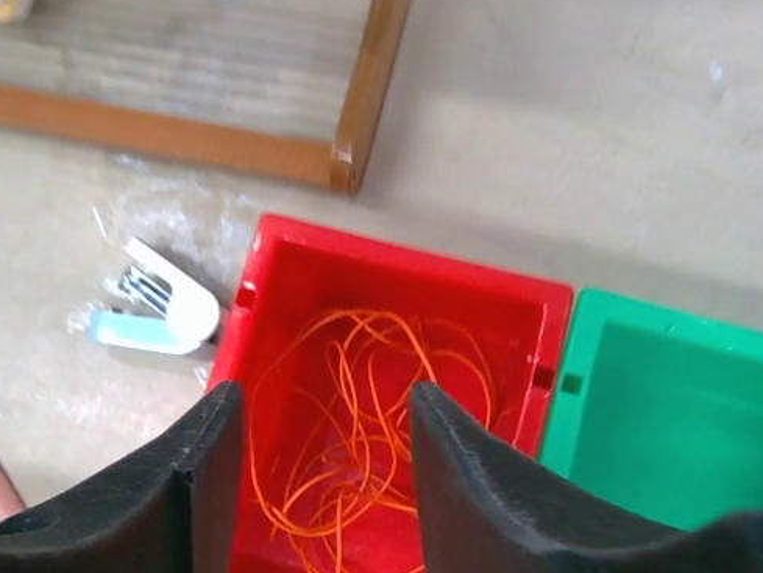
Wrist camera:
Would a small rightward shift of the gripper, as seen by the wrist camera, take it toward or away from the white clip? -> Away from.
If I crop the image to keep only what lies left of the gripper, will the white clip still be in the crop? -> Yes.
